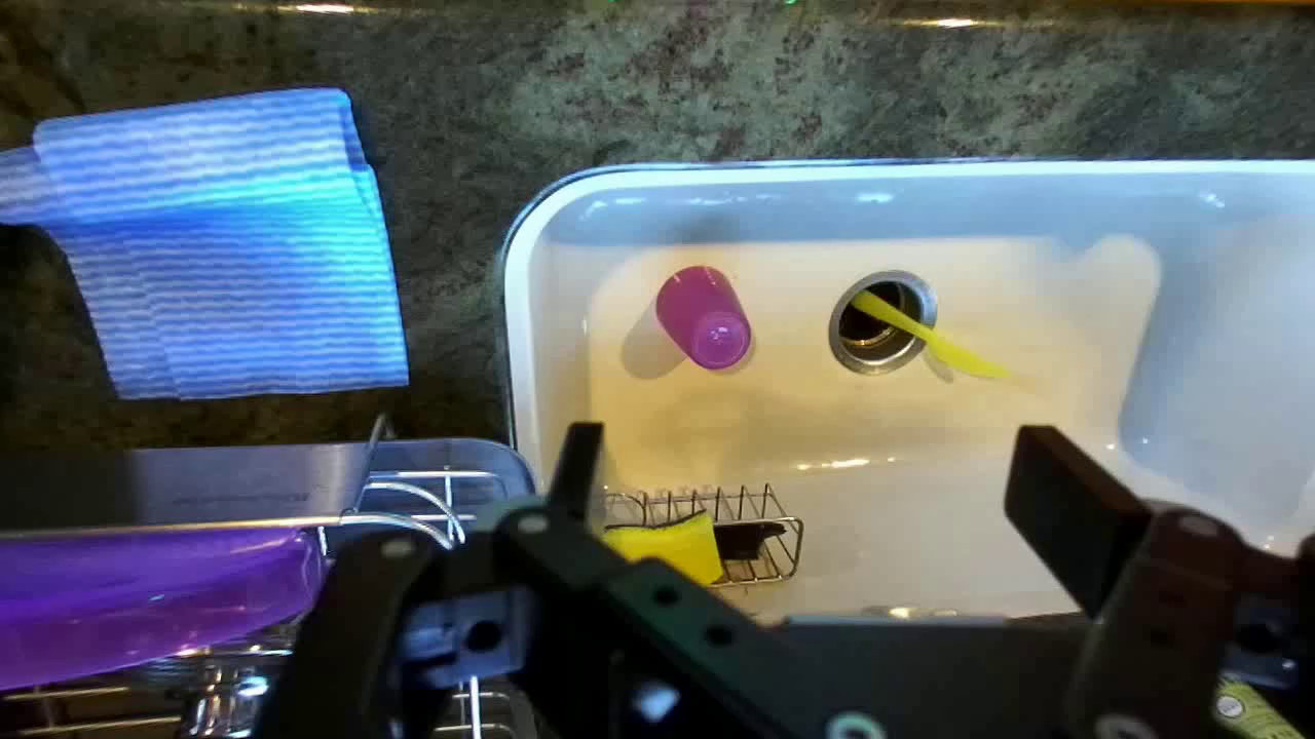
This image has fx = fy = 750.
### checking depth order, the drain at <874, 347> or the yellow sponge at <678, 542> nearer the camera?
The yellow sponge.

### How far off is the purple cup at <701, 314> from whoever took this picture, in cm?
63.3 centimetres.

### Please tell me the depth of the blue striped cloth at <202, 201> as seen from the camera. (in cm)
37.0 centimetres.

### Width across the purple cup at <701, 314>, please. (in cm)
6.8 centimetres.

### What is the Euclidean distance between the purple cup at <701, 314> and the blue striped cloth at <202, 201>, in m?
0.370 metres.

